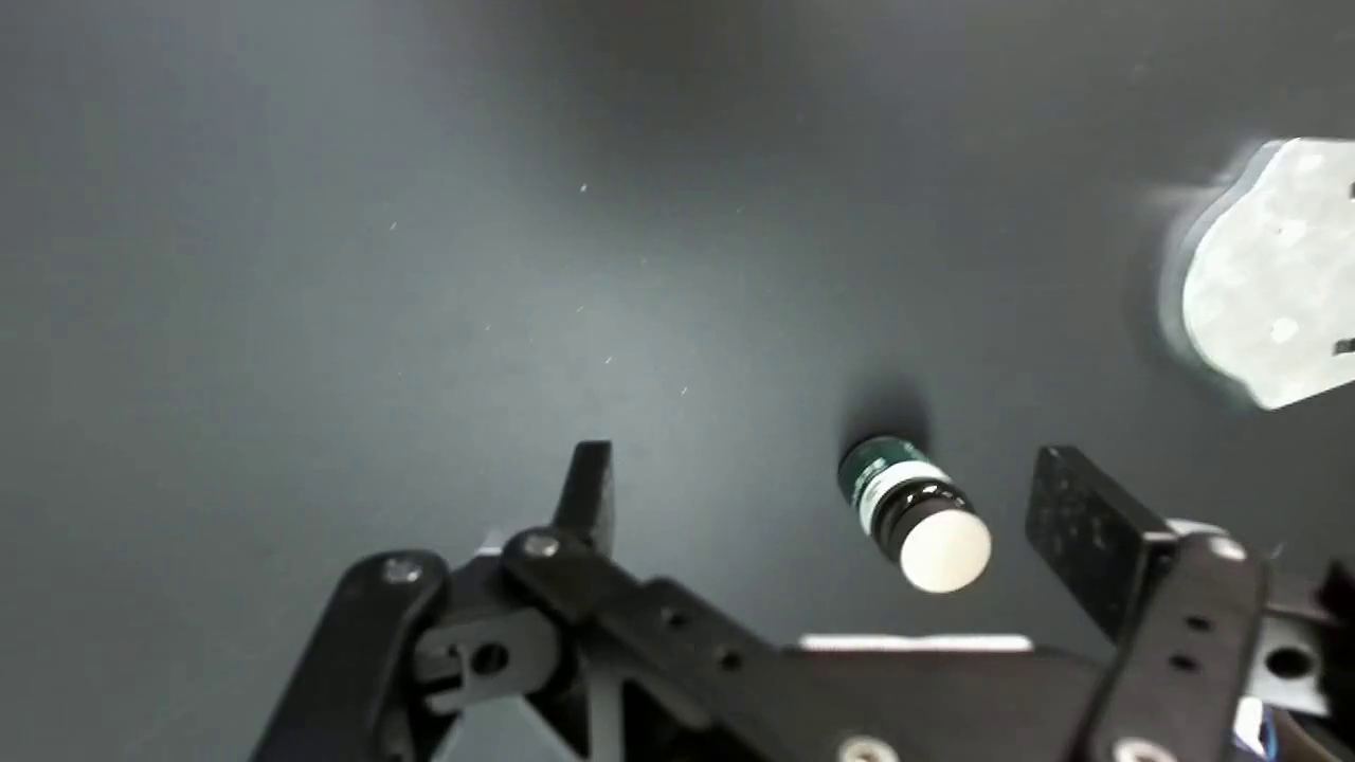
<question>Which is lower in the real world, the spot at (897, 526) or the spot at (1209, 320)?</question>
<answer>The one that's lower is the spot at (1209, 320).</answer>
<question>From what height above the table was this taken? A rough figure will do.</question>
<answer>The camera is 51 cm above the table.</answer>
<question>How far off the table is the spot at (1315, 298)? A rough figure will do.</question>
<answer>The spot at (1315, 298) is 3 cm above the table.</answer>
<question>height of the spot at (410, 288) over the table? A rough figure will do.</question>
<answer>Measured up from the table, the spot at (410, 288) is at 0 cm.</answer>
